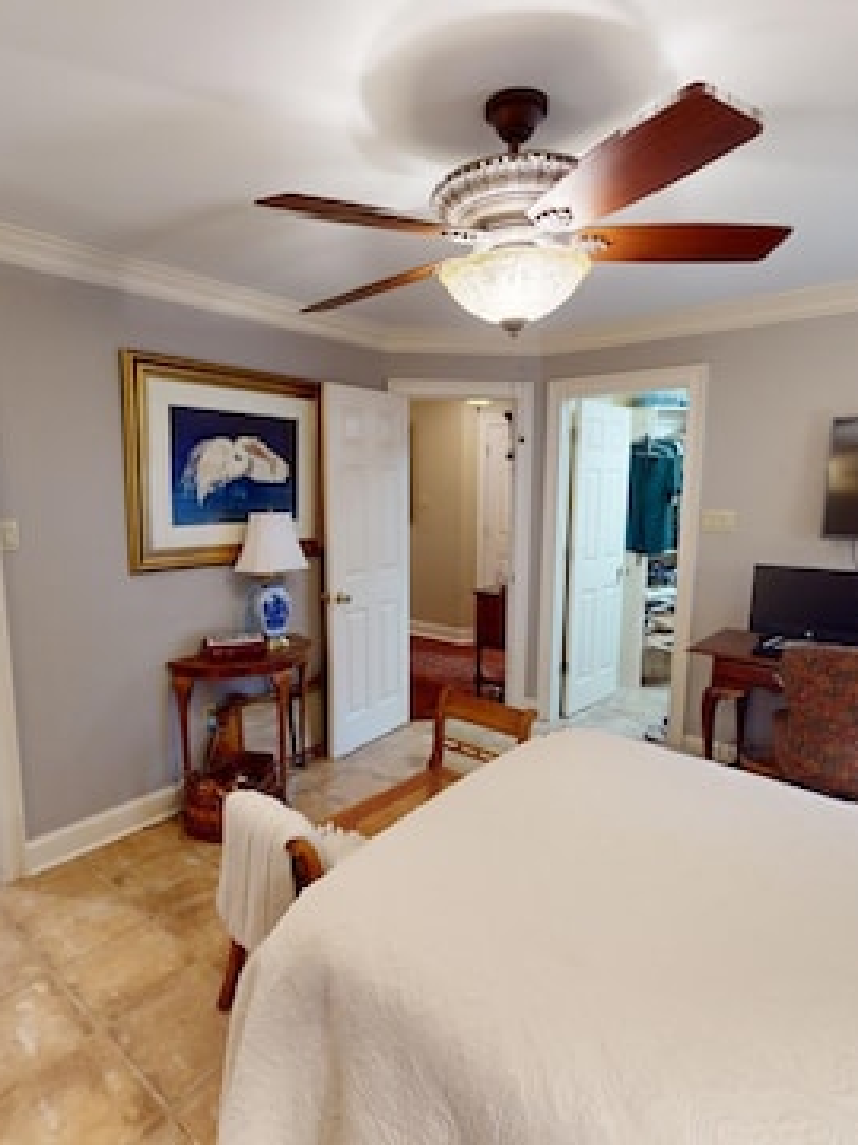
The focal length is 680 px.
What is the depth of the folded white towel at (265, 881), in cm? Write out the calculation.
Endpoints: (276, 797), (230, 941)
Physical size: about 35.1 cm
Apparent size = sqrt((276 - 230)^2 + (941 - 797)^2) = 151 px
Distance from the camera = focal length * physical size / apparent size = 680 * 35.1 / 151 = 158.1 cm
